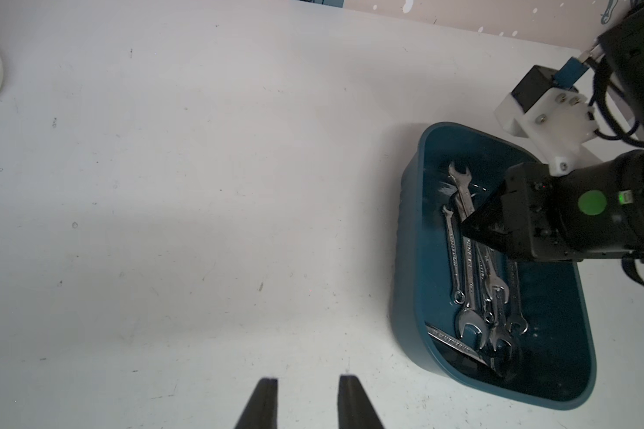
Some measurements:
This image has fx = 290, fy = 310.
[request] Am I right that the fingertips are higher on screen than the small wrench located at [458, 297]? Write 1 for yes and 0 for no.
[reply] 0
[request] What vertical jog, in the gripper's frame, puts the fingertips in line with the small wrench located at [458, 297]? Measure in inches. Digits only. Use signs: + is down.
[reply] 5
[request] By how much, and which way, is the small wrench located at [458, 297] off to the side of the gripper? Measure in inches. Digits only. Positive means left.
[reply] -6
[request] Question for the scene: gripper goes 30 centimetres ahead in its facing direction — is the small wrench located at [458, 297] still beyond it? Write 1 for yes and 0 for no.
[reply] 0
